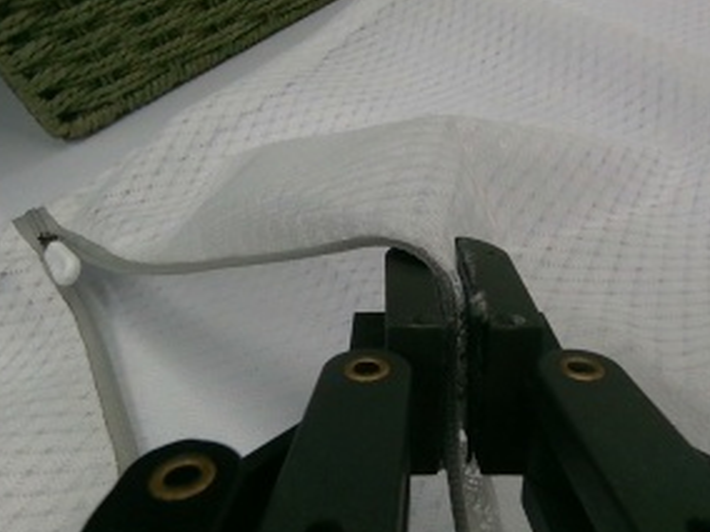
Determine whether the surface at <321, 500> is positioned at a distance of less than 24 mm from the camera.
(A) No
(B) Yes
A

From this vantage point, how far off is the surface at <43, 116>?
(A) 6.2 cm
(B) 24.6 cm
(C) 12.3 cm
B

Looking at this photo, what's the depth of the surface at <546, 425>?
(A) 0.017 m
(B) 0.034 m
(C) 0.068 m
C

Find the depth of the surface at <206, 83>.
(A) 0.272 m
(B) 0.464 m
A

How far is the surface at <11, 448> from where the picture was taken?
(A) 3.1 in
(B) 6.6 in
B

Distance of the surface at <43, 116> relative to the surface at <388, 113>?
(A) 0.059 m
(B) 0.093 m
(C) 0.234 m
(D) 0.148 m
D

